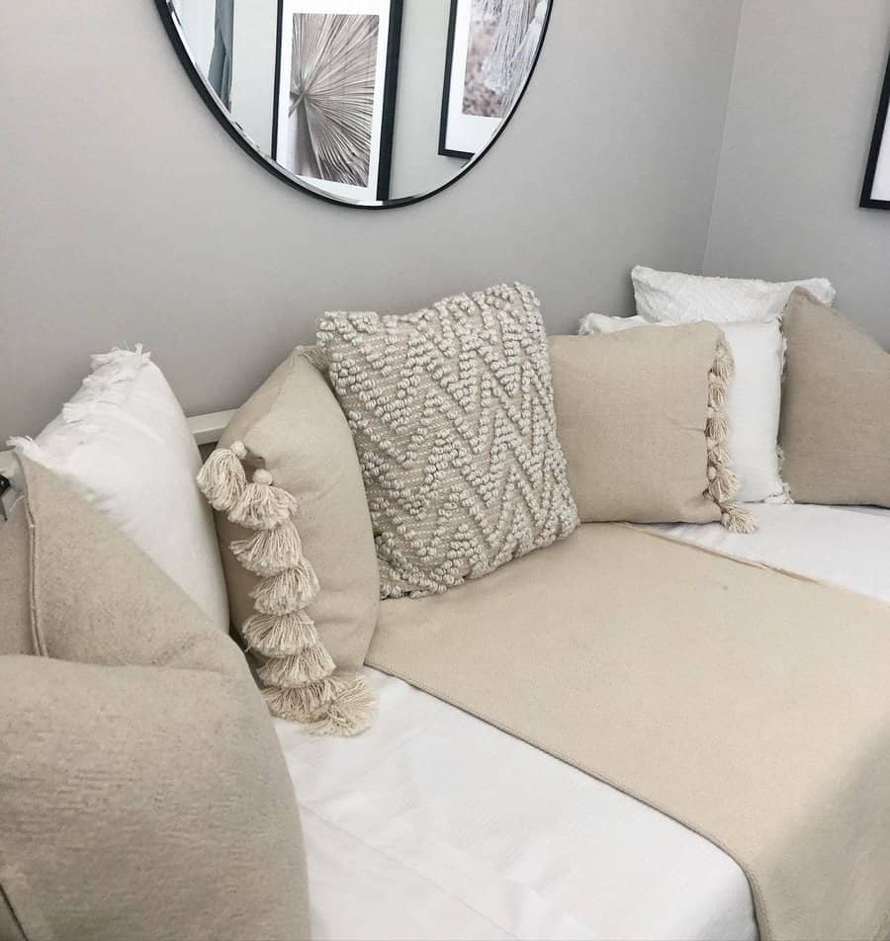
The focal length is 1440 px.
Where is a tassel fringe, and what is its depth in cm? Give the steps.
Position in the image: (284, 602)
Opposite edges: (227, 448), (331, 732)
Apparent size = sqrt((331 - 227)**2 + (732 - 448)**2) = 302 px
Real size ~ 37.6 cm
Depth = focal length * real size / apparent size = 1440 * 37.6 / 302 = 179.3 cm
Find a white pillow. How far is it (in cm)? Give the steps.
Position in the image: (137, 469)
Opposite edges: (86, 378), (226, 631)
Apparent size = sqrt((226 - 86)**2 + (631 - 378)**2) = 289 px
Real size ~ 34.4 cm
Depth = focal length * real size / apparent size = 1440 * 34.4 / 289 = 171.4 cm
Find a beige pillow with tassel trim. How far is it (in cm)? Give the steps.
Position in the image: (299, 547)
Opposite edges: (275, 372), (322, 733)
Apparent size = sqrt((322 - 275)**2 + (733 - 372)**2) = 364 px
Real size ~ 45.9 cm
Depth = focal length * real size / apparent size = 1440 * 45.9 / 364 = 181.6 cm
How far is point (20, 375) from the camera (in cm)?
185.0
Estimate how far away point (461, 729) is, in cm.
181.3
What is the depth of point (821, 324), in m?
2.504
